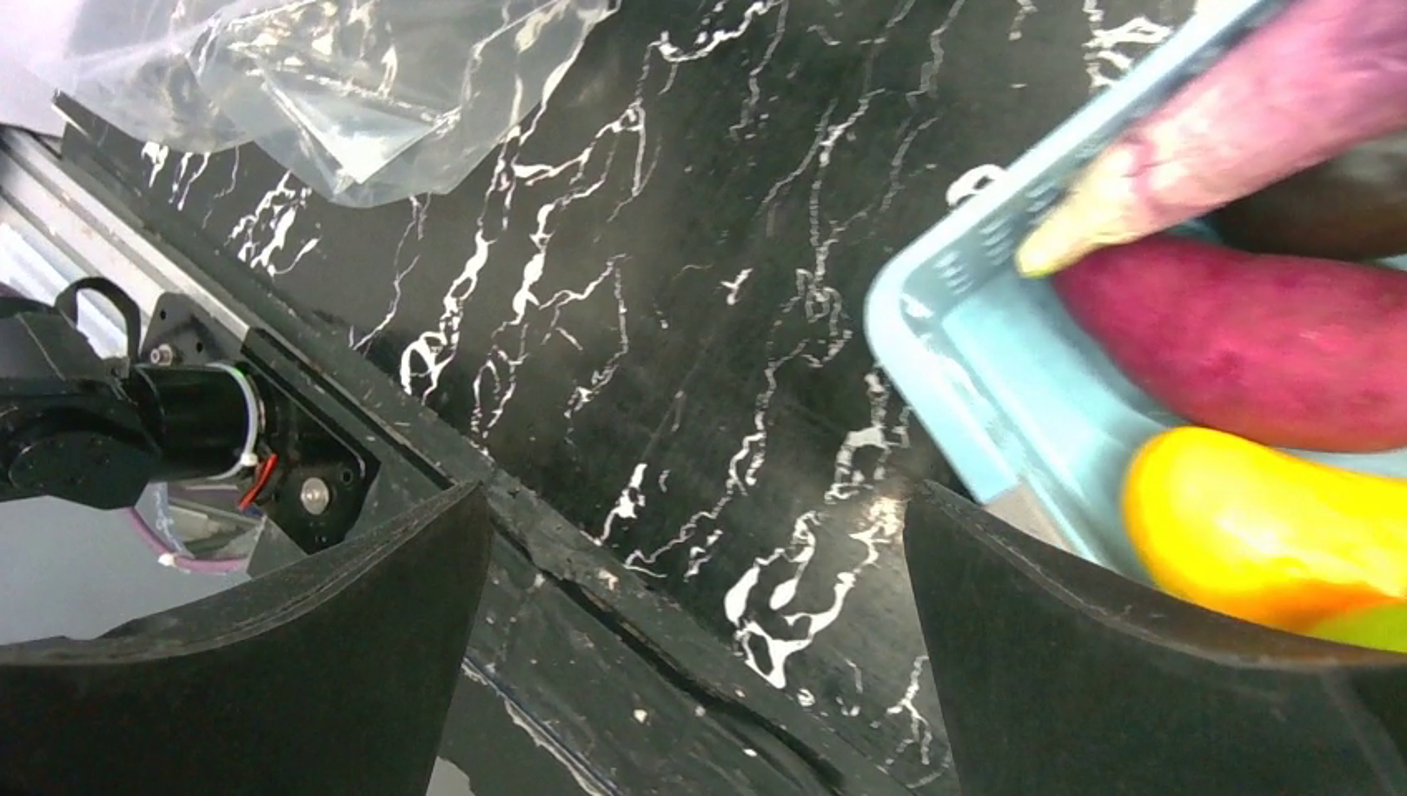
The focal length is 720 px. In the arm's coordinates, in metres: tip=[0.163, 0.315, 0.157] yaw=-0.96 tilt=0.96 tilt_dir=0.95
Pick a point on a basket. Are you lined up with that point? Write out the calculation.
Basket: at (979, 365)
Going straight down, the gripper lands at: (849, 456)
Error right in the picture ≈ 0.048 m
Error up in the picture ≈ 0.034 m
Picture right, in the arm's axes = (cos(yaw), sin(yaw)) = (cos(-0.96), sin(-0.96)) = (0.574, -0.819)
Picture up, in the arm's axes = (-sin(yaw), cos(yaw)) = (0.819, 0.574)
Move = error right × picture right + error up × picture up = 0.048 × (0.574, -0.819) + 0.034 × (0.819, 0.574) = (0.055, -0.020) m
Target = tip + move = (0.163, 0.315) + (0.055, -0.020) = (0.218, 0.295) m
Length of the move = √(0.055² + (-0.020)²) = 0.059 m
Lined up (within 0.02 m)? 0.059 ≥ 0.02, so no
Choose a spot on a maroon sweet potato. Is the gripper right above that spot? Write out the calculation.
Maroon sweet potato: at (1261, 332)
Going straight down, the gripper lands at: (849, 456)
Error right in the picture ≈ 0.120 m
Error up in the picture ≈ 0.038 m
Picture right, in the arm's axes = (cos(yaw), sin(yaw)) = (cos(-0.96), sin(-0.96)) = (0.574, -0.819)
Picture up, in the arm's axes = (-sin(yaw), cos(yaw)) = (0.819, 0.574)
Move = error right × picture right + error up × picture up = 0.120 × (0.574, -0.819) + 0.038 × (0.819, 0.574) = (0.100, -0.076) m
Target = tip + move = (0.163, 0.315) + (0.100, -0.076) = (0.263, 0.239) m
Length of the move = √(0.100² + (-0.076)²) = 0.126 m
Lined up (within 0.02 m)? 0.126 ≥ 0.02, so no
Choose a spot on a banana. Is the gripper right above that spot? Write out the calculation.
Banana: at (1278, 531)
Going straight down, the gripper lands at: (849, 456)
Error right in the picture ≈ 0.125 m
Error up in the picture ≈ -0.015 m
Picture right, in the arm's axes = (cos(yaw), sin(yaw)) = (cos(-0.96), sin(-0.96)) = (0.574, -0.819)
Picture up, in the arm's axes = (-sin(yaw), cos(yaw)) = (0.819, 0.574)
Move = error right × picture right + error up × picture up = 0.125 × (0.574, -0.819) + (-0.015) × (0.819, 0.574) = (0.059, -0.111) m
Target = tip + move = (0.163, 0.315) + (0.059, -0.111) = (0.222, 0.204) m
Length of the move = √(0.059² + (-0.111)²) = 0.126 m
Lined up (within 0.02 m)? 0.126 ≥ 0.02, so no
